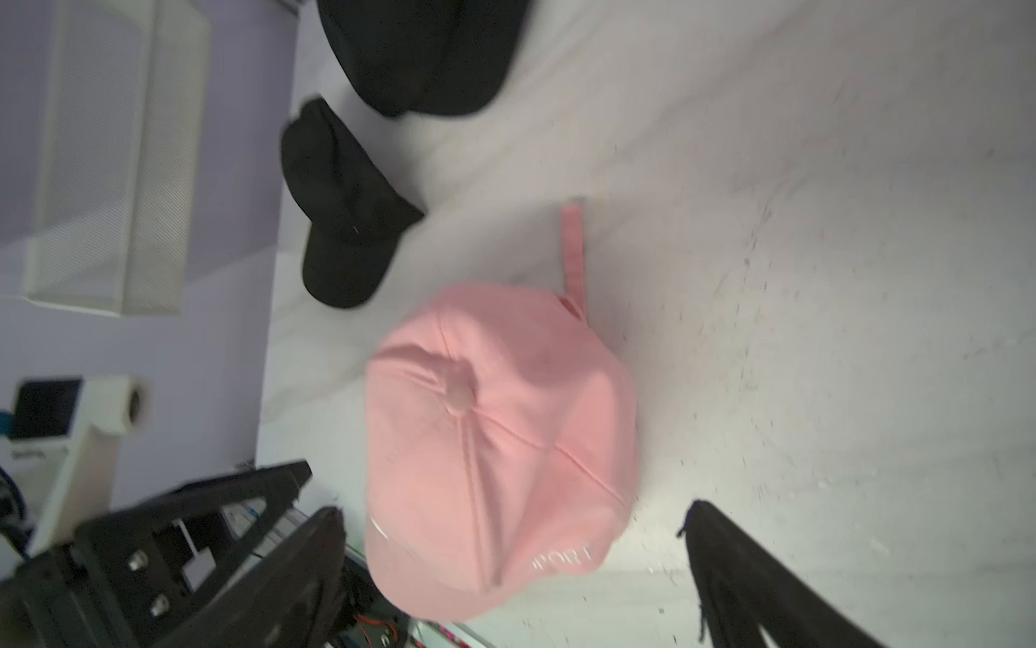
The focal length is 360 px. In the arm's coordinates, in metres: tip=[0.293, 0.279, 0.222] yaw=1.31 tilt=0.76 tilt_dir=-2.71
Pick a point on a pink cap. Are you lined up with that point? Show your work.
Pink cap: at (502, 397)
Spot straight below the gripper: (659, 416)
Gap right in the image ≈ -0.047 m
Gap up in the image ≈ 0.023 m
Image right, in the arm's axes = (cos(yaw), sin(yaw)) = (cos(1.31), sin(1.31)) = (0.258, 0.966)
Image up, in the arm's axes = (-sin(yaw), cos(yaw)) = (-0.966, 0.258)
Move = gap right × image right + gap up × image up = -0.047 × (0.258, 0.966) + 0.023 × (-0.966, 0.258) = (-0.034, -0.039) m
New position = tip + move = (0.293, 0.279) + (-0.034, -0.039) = (0.259, 0.240) m
Length of the move = √((-0.034)² + (-0.039)²) = 0.052 m
Lined up (within 0.02 m)? 0.052 ≥ 0.02, so no
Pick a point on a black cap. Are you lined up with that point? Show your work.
Black cap: at (361, 217)
Spot straight below the gripper: (659, 416)
Gap right in the image ≈ -0.281 m
Gap up in the image ≈ 0.176 m
Image right, in the arm's axes = (cos(yaw), sin(yaw)) = (cos(1.31), sin(1.31)) = (0.258, 0.966)
Image up, in the arm's axes = (-sin(yaw), cos(yaw)) = (-0.966, 0.258)
Move = gap right × image right + gap up × image up = -0.281 × (0.258, 0.966) + 0.176 × (-0.966, 0.258) = (-0.243, -0.226) m
New position = tip + move = (0.293, 0.279) + (-0.243, -0.226) = (0.050, 0.053) m
Length of the move = √((-0.243)² + (-0.226)²) = 0.332 m
Lined up (within 0.02 m)? 0.332 ≥ 0.02, so no
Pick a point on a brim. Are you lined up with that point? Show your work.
Brim: at (462, 86)
Spot straight below the gripper: (659, 416)
Gap right in the image ≈ -0.179 m
Gap up in the image ≈ 0.300 m
Image right, in the arm's axes = (cos(yaw), sin(yaw)) = (cos(1.31), sin(1.31)) = (0.258, 0.966)
Image up, in the arm's axes = (-sin(yaw), cos(yaw)) = (-0.966, 0.258)
Move = gap right × image right + gap up × image up = -0.179 × (0.258, 0.966) + 0.300 × (-0.966, 0.258) = (-0.336, -0.096) m
New position = tip + move = (0.293, 0.279) + (-0.336, -0.096) = (-0.043, 0.183) m
Length of the move = √((-0.336)² + (-0.096)²) = 0.349 m
Lined up (within 0.02 m)? 0.349 ≥ 0.02, so no
